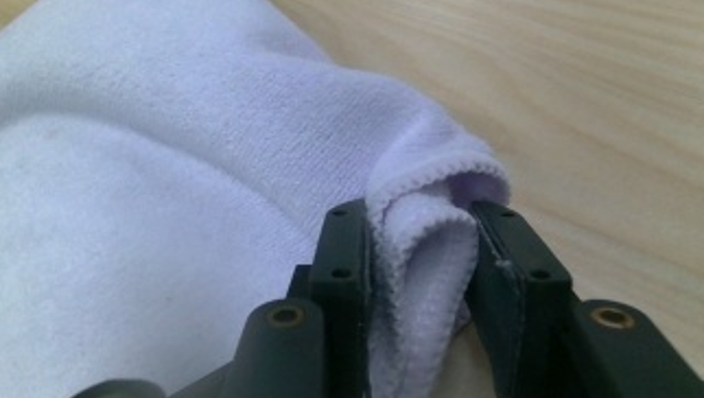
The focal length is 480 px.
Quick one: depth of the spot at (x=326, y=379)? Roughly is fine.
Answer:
6 cm
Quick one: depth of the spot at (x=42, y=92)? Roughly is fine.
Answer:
15 cm
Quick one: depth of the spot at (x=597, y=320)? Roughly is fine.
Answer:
7 cm
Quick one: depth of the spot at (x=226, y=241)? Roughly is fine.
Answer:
12 cm
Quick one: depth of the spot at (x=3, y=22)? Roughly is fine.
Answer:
24 cm
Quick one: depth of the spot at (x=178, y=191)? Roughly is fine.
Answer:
13 cm
